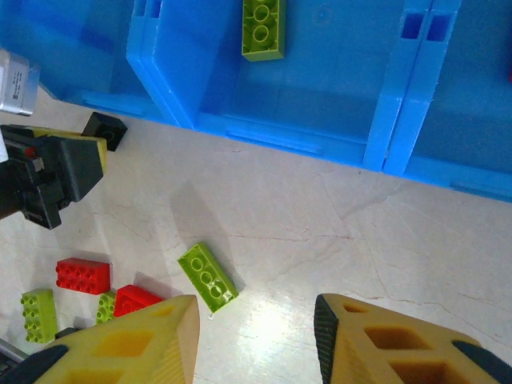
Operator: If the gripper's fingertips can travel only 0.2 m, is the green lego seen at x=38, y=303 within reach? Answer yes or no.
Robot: no
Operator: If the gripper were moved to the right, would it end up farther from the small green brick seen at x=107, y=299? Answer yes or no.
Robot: yes
